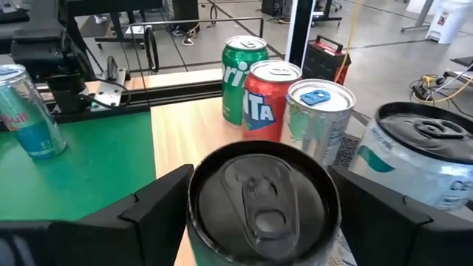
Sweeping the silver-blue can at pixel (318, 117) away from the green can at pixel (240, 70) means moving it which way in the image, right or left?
Right.
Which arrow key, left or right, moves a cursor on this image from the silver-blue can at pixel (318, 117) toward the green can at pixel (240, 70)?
Left.
